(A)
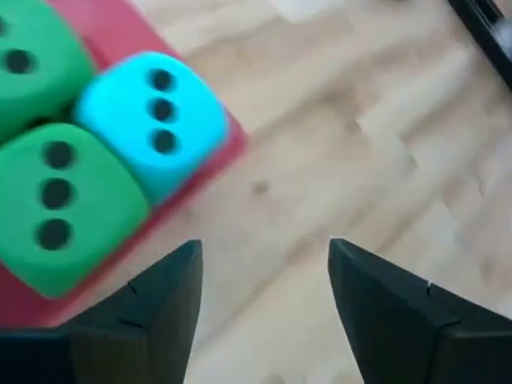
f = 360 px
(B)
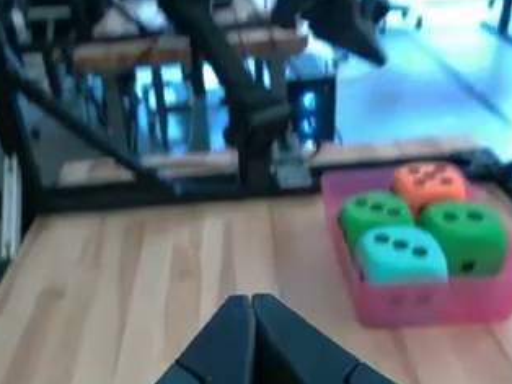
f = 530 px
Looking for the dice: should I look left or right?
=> right
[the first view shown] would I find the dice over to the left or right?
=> left
